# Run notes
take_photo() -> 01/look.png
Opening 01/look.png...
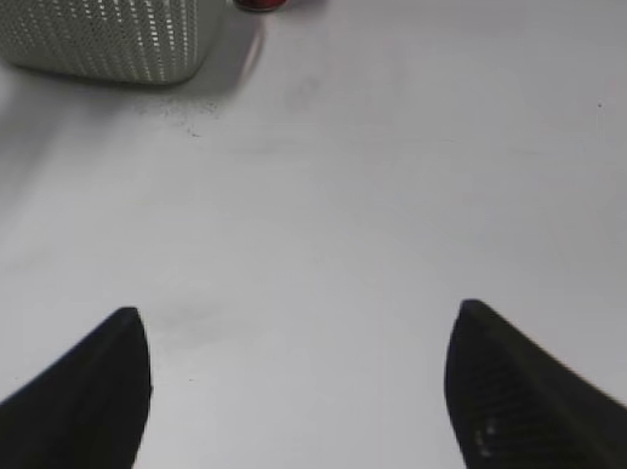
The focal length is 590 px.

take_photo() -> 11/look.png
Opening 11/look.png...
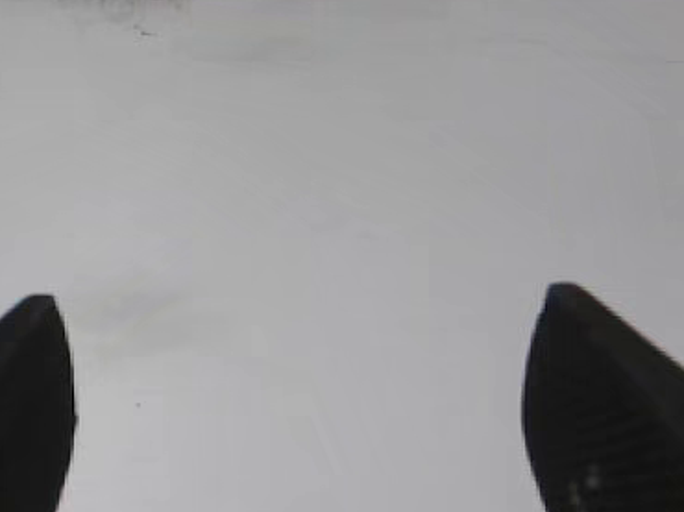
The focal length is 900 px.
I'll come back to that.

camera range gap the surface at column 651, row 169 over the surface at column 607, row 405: 11 inches.
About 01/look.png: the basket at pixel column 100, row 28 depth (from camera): 16 inches.
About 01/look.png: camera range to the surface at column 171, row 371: 13 inches.
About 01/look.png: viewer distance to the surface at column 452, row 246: 15 inches.
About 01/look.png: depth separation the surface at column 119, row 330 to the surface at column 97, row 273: 10 inches.
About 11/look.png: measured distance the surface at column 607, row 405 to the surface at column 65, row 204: 12 inches.
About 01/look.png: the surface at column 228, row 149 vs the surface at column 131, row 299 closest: The surface at column 131, row 299.
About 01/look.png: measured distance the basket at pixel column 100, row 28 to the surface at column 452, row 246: 11 inches.
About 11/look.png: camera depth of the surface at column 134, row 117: 16 inches.
